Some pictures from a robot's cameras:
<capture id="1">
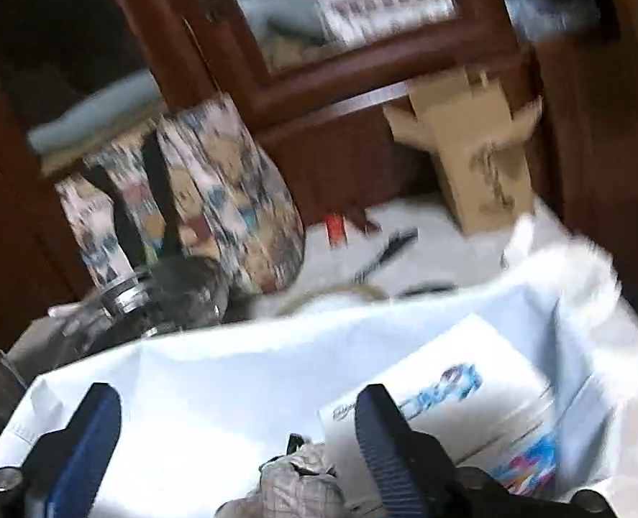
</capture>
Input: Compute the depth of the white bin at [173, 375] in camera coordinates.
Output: approx. 11.0 inches
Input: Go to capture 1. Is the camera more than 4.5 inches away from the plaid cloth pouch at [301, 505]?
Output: yep
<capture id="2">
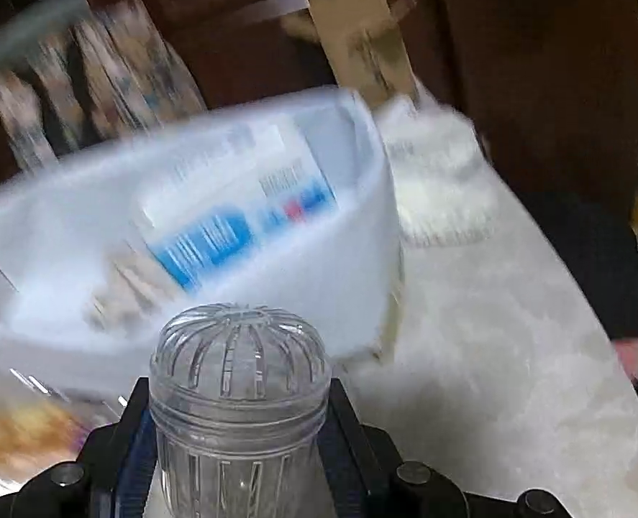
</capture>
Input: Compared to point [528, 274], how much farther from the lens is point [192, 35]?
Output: approx. 12.1 inches
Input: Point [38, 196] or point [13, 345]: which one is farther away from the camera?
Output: point [38, 196]
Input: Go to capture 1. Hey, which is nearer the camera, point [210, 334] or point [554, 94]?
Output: point [210, 334]
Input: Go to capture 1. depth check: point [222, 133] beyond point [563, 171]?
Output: nope
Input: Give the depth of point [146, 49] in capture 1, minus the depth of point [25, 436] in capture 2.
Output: 12.5 inches
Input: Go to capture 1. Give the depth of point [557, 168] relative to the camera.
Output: approx. 21.2 inches
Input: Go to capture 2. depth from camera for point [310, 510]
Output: approx. 6.7 inches
